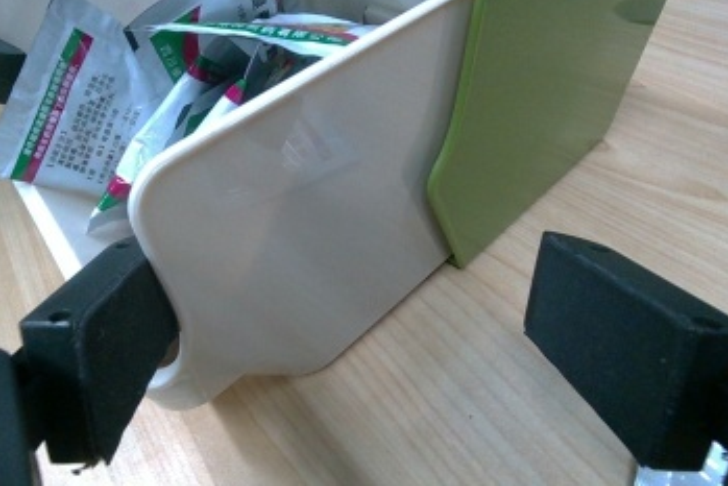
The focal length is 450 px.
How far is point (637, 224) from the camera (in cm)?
19.1
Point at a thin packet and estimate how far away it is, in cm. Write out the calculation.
Pixel: (80, 105)
Edge pixels: (46, 183), (117, 23)
Apparent size = √((117 - 46)² + (183 - 23)²) = 175 px
Actual size ≈ 6.5 cm
Depth = focal length × actual size / apparent size = 450 × 6.5 / 175 = 16.7 cm
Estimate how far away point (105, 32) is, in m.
0.16
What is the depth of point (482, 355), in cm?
16.1
